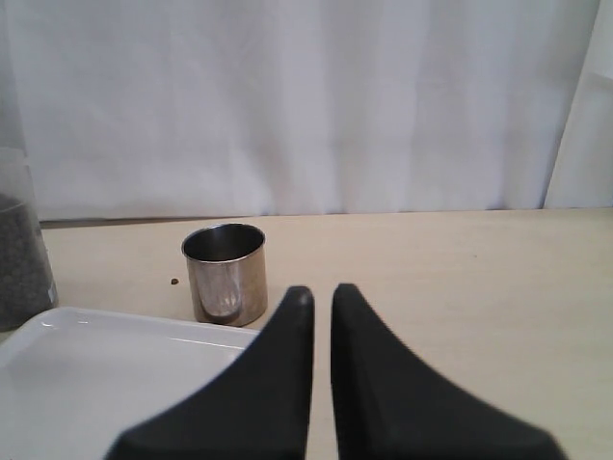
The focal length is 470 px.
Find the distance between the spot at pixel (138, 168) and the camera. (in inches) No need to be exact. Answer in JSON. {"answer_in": 28}
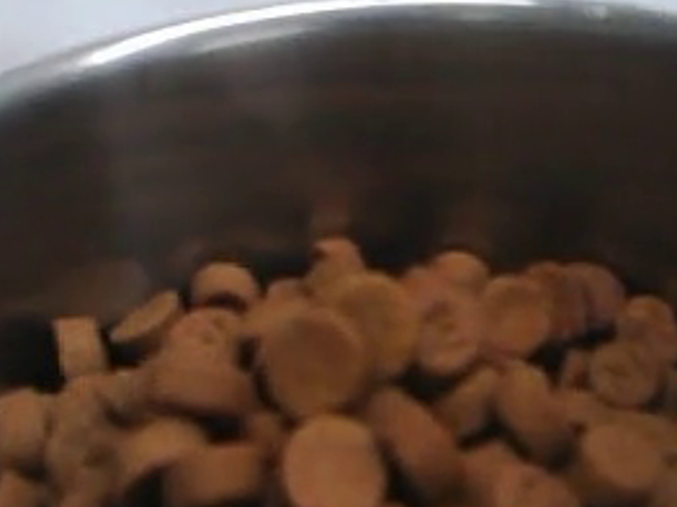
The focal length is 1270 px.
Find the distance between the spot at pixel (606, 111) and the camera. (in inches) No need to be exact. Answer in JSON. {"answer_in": 5}
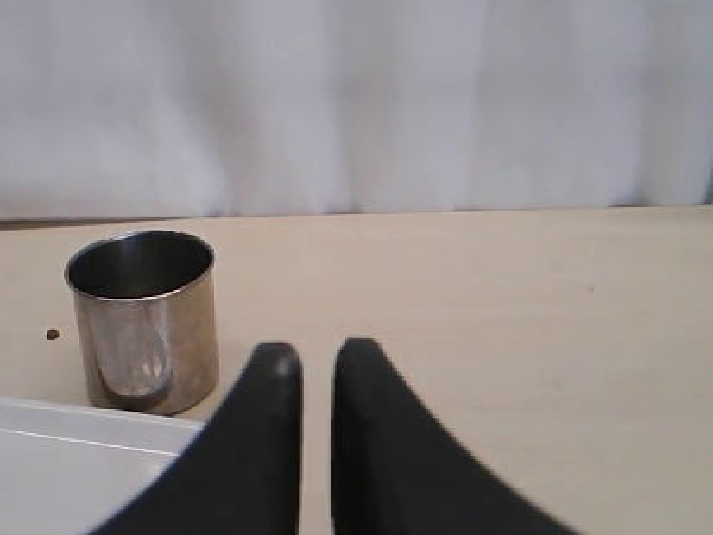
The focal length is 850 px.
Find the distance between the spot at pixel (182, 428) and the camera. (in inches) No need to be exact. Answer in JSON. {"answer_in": 18}
